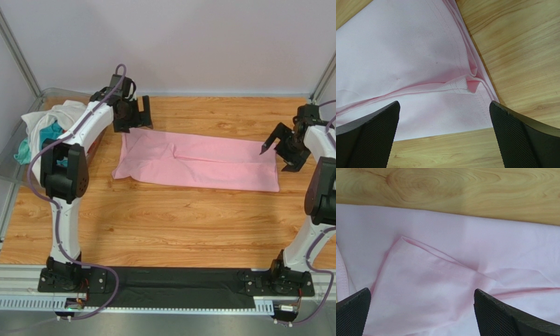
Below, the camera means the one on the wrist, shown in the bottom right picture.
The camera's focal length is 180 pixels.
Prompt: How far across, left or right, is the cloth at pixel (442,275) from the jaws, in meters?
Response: right: 0.029 m

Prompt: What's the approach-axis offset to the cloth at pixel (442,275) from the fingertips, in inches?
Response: 3.0 in

